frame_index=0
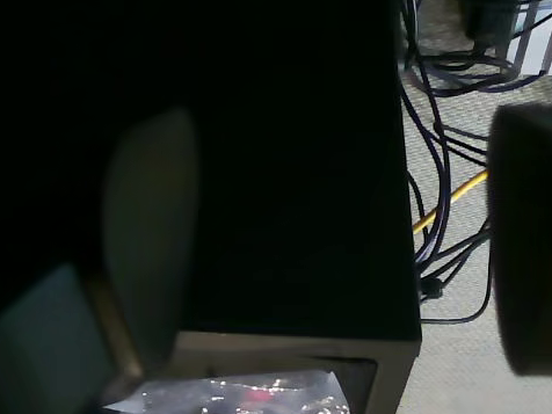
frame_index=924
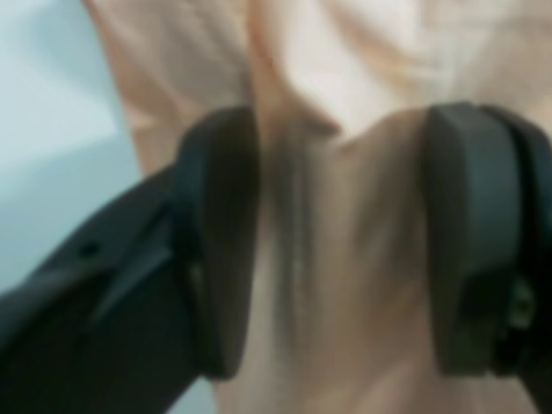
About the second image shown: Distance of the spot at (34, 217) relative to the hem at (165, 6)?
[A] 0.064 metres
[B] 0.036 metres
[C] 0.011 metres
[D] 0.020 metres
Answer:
[A]
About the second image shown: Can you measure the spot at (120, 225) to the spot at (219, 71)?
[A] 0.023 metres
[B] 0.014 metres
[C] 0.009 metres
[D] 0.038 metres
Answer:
[D]
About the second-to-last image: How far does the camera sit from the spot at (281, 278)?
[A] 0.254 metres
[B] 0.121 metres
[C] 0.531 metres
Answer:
[A]
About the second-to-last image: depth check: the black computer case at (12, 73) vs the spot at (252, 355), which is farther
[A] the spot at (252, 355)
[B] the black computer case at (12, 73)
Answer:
[B]
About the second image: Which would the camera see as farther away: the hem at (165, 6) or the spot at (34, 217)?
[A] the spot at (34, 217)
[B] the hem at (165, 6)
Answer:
[A]
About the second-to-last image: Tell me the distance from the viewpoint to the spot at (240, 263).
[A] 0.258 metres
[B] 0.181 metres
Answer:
[A]
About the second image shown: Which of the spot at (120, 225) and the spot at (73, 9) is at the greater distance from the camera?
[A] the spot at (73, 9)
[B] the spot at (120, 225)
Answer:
[A]
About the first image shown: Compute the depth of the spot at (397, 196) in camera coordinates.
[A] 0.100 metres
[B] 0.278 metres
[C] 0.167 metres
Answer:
[B]
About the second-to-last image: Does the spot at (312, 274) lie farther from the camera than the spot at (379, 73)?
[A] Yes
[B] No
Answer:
[B]
